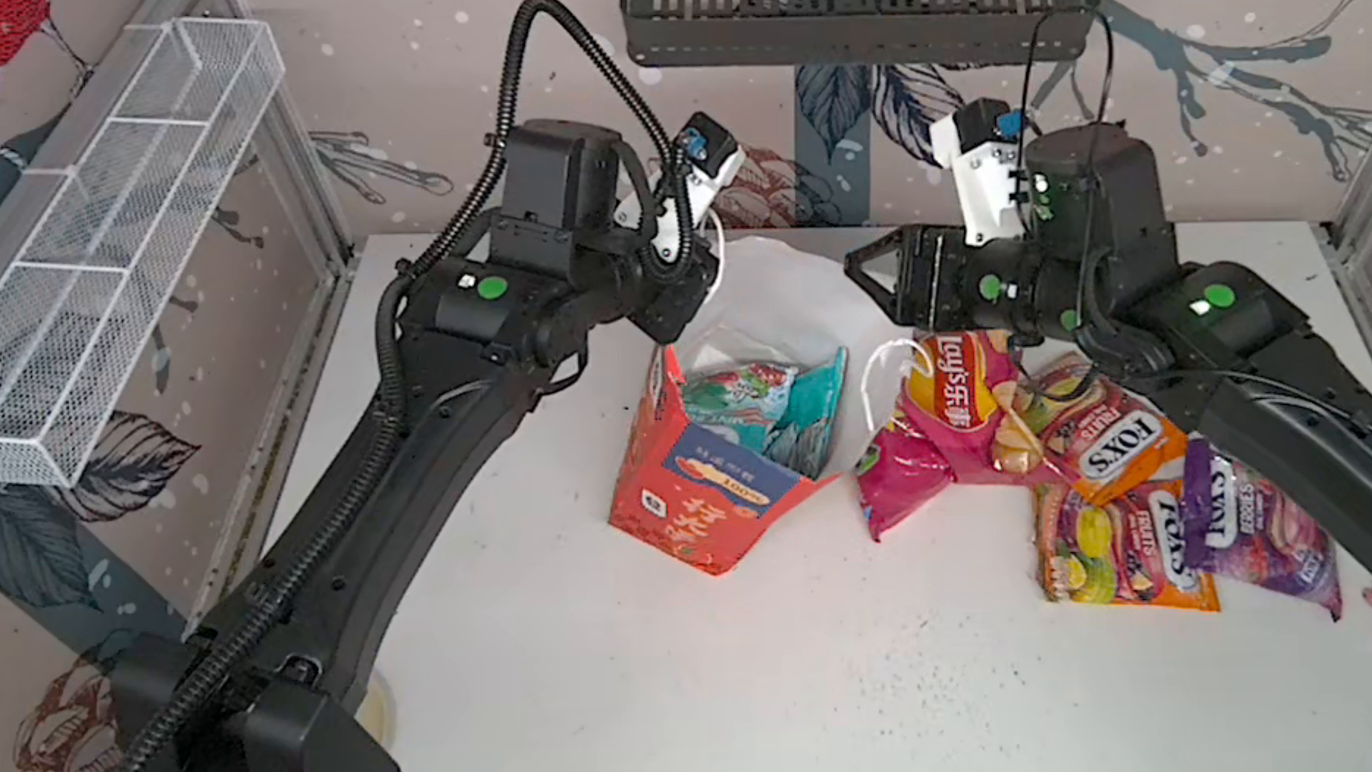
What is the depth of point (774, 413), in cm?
96.5
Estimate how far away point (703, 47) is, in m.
0.932
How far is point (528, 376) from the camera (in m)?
0.560
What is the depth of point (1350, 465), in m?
0.495
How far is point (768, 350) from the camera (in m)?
1.033
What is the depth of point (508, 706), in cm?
88.9
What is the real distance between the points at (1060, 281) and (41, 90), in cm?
80.4
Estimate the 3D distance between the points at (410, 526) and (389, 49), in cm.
68.3
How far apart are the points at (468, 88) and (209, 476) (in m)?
0.463
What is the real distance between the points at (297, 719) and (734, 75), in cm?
83.9
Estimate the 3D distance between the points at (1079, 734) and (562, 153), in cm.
63.7
